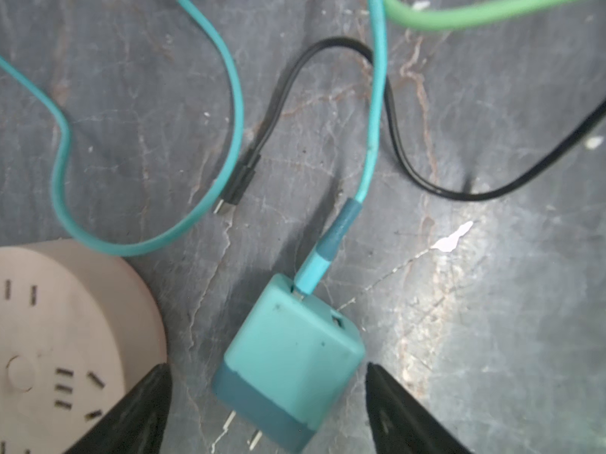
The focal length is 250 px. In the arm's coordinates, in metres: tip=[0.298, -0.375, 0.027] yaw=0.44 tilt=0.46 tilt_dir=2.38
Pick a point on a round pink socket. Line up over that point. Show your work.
Round pink socket: at (26, 354)
Spot straight below the gripper: (267, 377)
Error right in the picture ≈ -0.098 m
Error up in the picture ≈ 0.003 m
Picture right, in the arm's axes = (cos(yaw), sin(yaw)) = (cos(0.44), sin(0.44)) = (0.905, 0.426)
Picture up, in the arm's axes = (-sin(yaw), cos(yaw)) = (-0.426, 0.905)
Move = error right × picture right + error up × picture up = -0.098 × (0.905, 0.426) + 0.003 × (-0.426, 0.905) = (-0.090, -0.039) m
Target = tip + move = (0.298, -0.375) + (-0.090, -0.039) = (0.208, -0.414) m
Length of the move = √((-0.090)² + (-0.039)²) = 0.098 m
Lined up to begin with (within 0.02 m)? 0.098 ≥ 0.02, so no
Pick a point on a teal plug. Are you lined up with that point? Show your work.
Teal plug: at (289, 365)
Spot straight below the gripper: (267, 377)
Error right in the picture ≈ 0.009 m
Error up in the picture ≈ 0.008 m
Picture right, in the arm's axes = (cos(yaw), sin(yaw)) = (cos(0.44), sin(0.44)) = (0.905, 0.426)
Picture up, in the arm's axes = (-sin(yaw), cos(yaw)) = (-0.426, 0.905)
Move = error right × picture right + error up × picture up = 0.009 × (0.905, 0.426) + 0.008 × (-0.426, 0.905) = (0.005, 0.011) m
Target = tip + move = (0.298, -0.375) + (0.005, 0.011) = (0.303, -0.364) m
Length of the move = √(0.005² + 0.011²) = 0.012 m
Lined up (within 0.02 m)? 0.012 < 0.02, so yes
